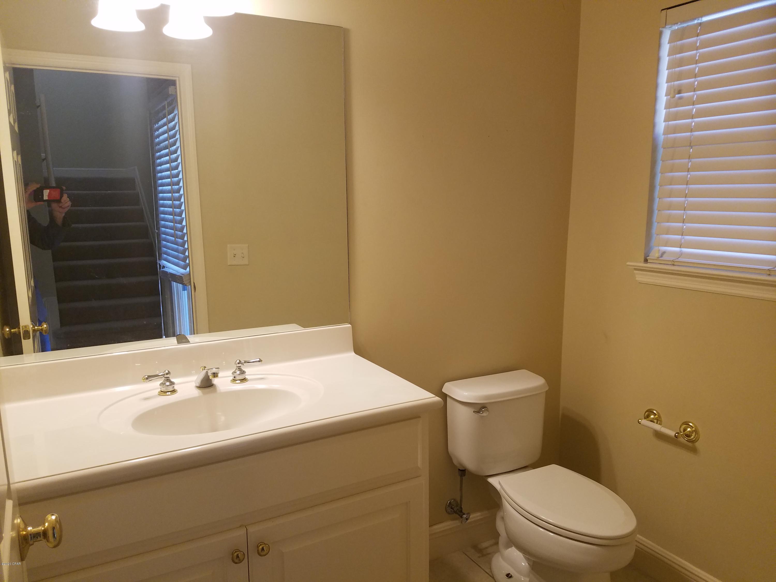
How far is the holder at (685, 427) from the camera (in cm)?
213.4
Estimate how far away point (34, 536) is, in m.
0.876
